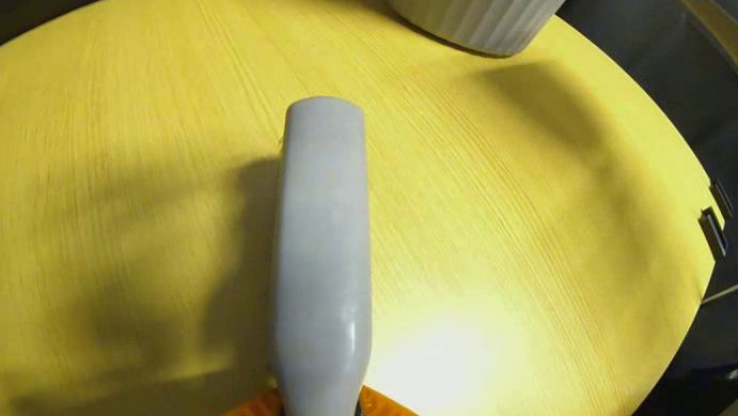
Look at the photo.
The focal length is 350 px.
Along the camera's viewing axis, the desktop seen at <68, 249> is 14.0 cm out.
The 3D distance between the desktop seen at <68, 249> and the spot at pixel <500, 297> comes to 26.0 cm.
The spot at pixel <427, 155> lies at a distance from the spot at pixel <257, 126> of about 11.2 cm.
